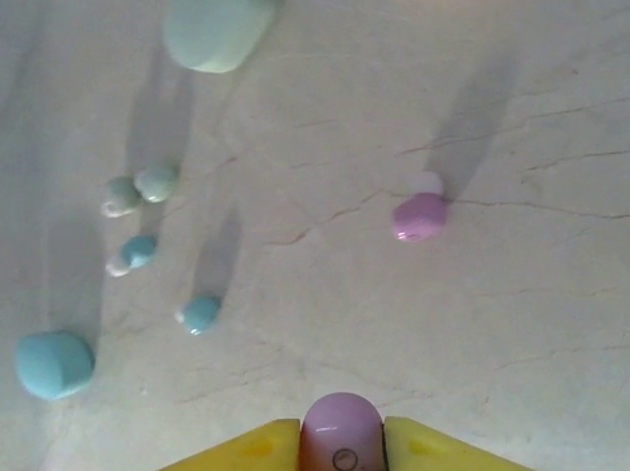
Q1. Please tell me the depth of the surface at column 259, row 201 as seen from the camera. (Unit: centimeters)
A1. ~25.3 cm

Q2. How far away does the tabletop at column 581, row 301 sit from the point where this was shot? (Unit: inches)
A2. ~6.9 in

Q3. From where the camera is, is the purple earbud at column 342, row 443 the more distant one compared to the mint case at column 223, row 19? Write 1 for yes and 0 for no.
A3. 0

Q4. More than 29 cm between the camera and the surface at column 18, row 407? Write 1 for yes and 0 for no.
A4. 1

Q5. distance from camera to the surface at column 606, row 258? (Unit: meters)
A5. ~0.170 m

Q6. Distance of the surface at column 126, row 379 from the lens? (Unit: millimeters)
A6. ~334 mm

